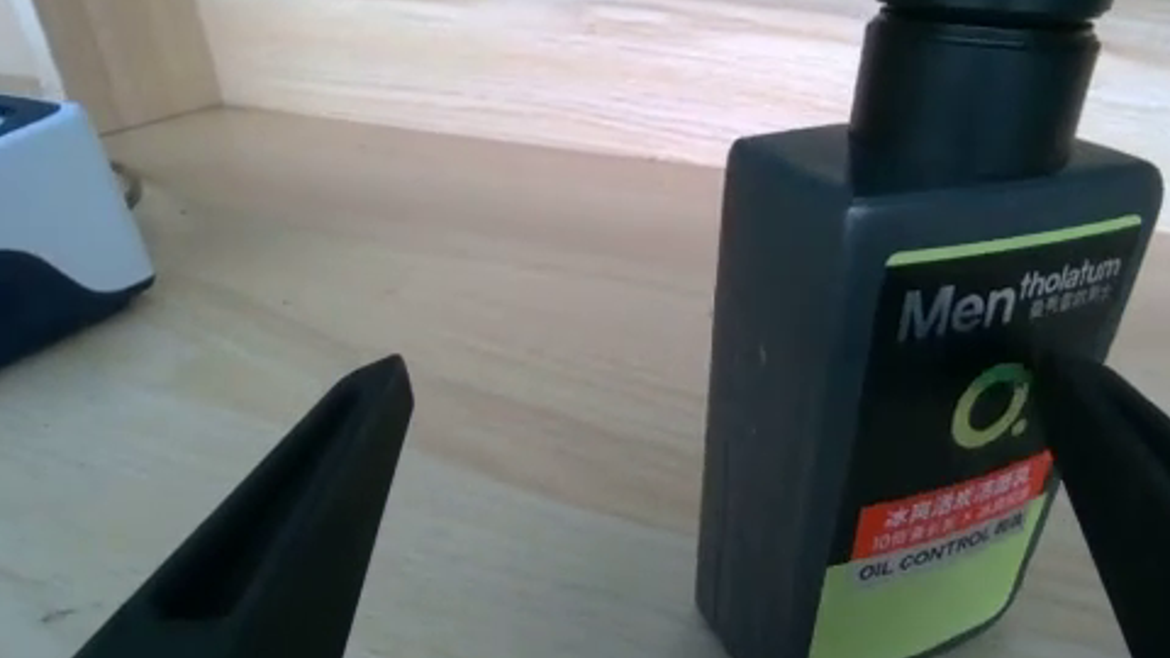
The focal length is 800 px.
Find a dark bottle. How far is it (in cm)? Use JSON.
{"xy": [934, 227], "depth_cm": 10.3}
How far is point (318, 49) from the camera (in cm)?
49.0
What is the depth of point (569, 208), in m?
0.383
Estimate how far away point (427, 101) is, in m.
0.486
